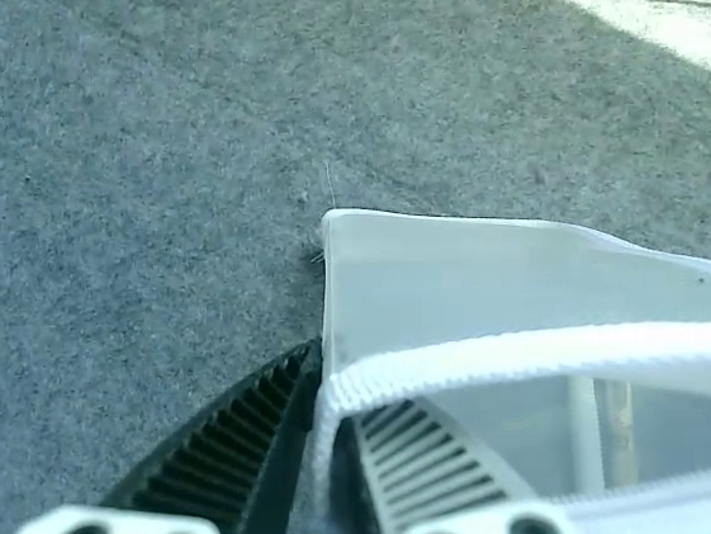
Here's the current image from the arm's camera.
Estimate, in the real 3D scene, the distance from pixel [582, 416] to pixel [629, 118]. In cm, please. Reply in plain English.
Answer:
A straight line from pixel [582, 416] to pixel [629, 118] would be 16.4 cm long.
Which one is more distant from the lens: pixel [629, 118] or pixel [582, 416]? Reply in plain English.
Answer:
In this photo, of pixel [629, 118] and pixel [582, 416], the more distant one is pixel [629, 118].
Find the distance between pixel [358, 66] and the camera. In cm, please. Reply in plain English.
Answer:
The photo places pixel [358, 66] at a depth of 33.8 cm.
What's the distance to pixel [4, 168] from the camera position (cm)? Reply in plain English.
Answer:
The depth at pixel [4, 168] is 33.0 cm.
So how far away from us is pixel [308, 284] in this picture (cm)? Reply in plain English.
Answer:
The distance between the lens and pixel [308, 284] is 29.8 cm.
Please report the distance between the lens and pixel [404, 136]. In cm, please. Reply in plain English.
Answer:
In camera coordinates, pixel [404, 136] has a depth of 32.1 cm.
Tell me how far into the scene pixel [484, 127] sits, measured from the camera. In cm, please. Reply in plain English.
Answer:
Measured from the camera, pixel [484, 127] is 32.0 cm away.
